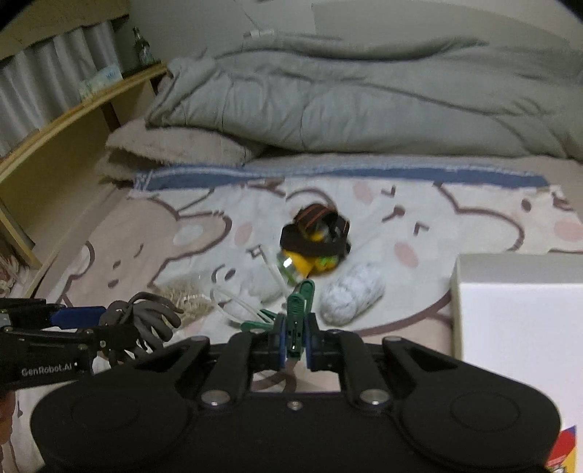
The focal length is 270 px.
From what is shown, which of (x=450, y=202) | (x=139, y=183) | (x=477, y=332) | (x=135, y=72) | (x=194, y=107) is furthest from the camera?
(x=135, y=72)

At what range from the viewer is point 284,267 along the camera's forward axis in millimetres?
338

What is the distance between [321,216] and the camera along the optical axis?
0.986ft

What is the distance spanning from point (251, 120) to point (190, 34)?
0.834 meters

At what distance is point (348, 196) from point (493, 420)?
0.401m

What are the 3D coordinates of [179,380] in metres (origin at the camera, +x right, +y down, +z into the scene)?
(-0.031, 0.034, 0.061)

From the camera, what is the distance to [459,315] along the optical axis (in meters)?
0.224

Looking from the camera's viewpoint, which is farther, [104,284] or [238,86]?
[238,86]

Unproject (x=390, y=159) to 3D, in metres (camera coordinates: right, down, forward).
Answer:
(0.199, -0.197, 0.529)

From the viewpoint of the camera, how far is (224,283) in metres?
0.377

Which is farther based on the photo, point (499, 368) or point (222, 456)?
point (499, 368)

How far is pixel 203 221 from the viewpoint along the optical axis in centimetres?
48.1

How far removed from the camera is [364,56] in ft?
2.140

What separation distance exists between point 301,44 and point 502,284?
820mm

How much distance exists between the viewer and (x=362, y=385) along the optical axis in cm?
6.0

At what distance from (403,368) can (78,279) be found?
57.4cm

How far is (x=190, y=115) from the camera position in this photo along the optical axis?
1.804 feet

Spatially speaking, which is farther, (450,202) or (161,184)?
(161,184)

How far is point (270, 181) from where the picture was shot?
19.16 inches

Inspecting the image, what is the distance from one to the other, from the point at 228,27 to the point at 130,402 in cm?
128.6

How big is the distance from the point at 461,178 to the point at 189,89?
24.45 inches

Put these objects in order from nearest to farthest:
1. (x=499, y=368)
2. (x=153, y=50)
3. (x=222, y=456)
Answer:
1. (x=222, y=456)
2. (x=499, y=368)
3. (x=153, y=50)

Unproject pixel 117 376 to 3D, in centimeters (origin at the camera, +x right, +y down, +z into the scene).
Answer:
(-4.8, 3.3, 5.5)
